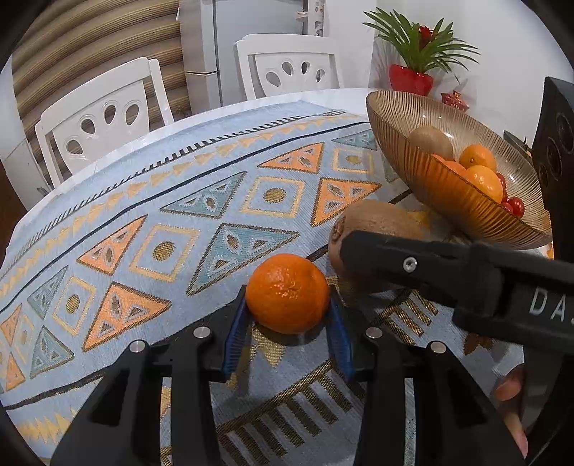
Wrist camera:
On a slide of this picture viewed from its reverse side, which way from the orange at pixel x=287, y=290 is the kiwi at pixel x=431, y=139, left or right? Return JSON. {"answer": "left"}
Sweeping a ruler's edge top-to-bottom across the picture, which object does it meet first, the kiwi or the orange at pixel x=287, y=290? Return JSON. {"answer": "the kiwi"}
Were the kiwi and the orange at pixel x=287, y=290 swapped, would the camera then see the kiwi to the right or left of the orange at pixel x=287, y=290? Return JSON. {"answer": "left"}
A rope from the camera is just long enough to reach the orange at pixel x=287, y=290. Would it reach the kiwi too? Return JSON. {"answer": "no"}
